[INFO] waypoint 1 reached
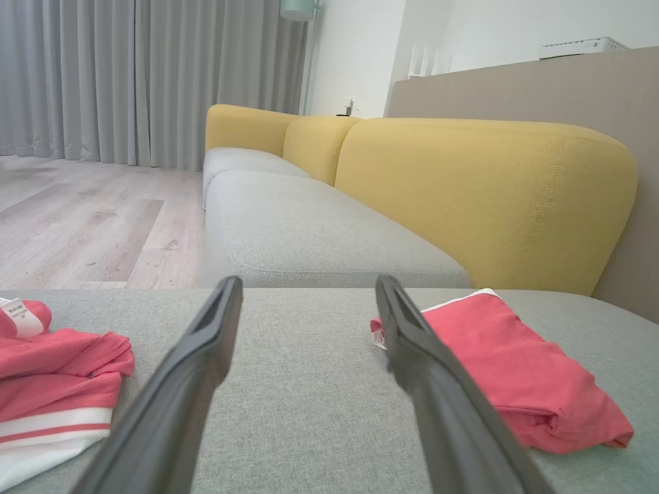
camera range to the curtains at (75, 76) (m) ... 2.80
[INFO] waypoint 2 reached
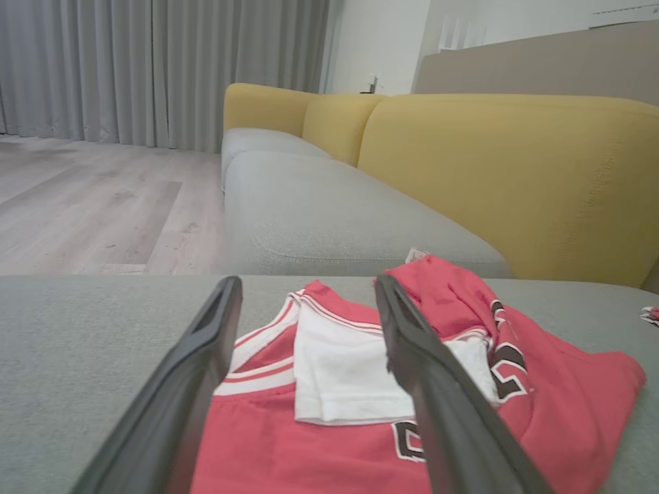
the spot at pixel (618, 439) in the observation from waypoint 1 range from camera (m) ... 0.26
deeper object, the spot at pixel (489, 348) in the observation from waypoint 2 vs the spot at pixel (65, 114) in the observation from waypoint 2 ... spot at pixel (65, 114) in the observation from waypoint 2
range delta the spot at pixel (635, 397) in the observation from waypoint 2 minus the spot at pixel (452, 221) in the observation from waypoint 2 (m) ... -0.63
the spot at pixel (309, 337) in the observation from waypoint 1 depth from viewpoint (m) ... 0.34
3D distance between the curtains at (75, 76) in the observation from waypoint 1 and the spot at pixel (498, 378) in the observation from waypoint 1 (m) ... 3.82
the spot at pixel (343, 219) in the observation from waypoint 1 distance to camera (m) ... 0.88
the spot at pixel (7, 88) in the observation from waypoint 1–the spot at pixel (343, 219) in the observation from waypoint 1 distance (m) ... 3.52
